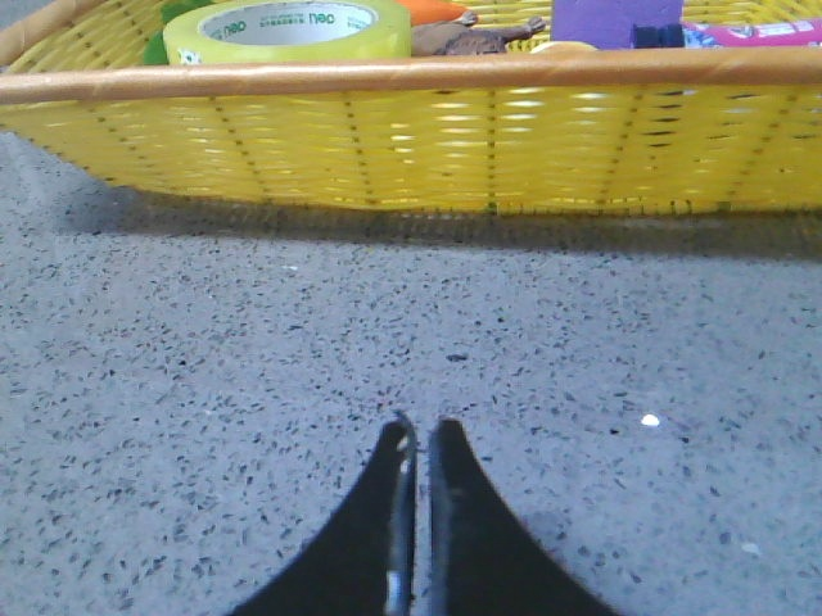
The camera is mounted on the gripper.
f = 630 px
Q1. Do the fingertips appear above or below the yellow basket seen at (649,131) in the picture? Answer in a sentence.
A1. The fingertips appear below the yellow basket seen at (649,131) in the picture.

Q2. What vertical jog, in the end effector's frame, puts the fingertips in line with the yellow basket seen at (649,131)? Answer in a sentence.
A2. In the gripper frame, the vertical correction needed to align with the yellow basket seen at (649,131) is 49 millimeters up.

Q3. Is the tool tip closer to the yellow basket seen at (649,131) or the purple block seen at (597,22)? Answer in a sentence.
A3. The yellow basket, it's closer.

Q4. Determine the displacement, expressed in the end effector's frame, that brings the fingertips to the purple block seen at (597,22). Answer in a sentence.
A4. Measured from the fingertips in the gripper frame, the purple block seen at (597,22) lies 92 millimeters to the right, 87 millimeters up and 238 millimeters forward.

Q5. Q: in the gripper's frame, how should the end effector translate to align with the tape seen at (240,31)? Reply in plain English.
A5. Needs 84 millimeters to the left and 83 millimeters up to point at the tape seen at (240,31).

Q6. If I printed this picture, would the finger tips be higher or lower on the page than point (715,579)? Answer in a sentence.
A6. The finger tips are higher in the picture.

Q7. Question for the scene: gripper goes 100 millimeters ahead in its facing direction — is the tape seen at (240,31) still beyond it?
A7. yes

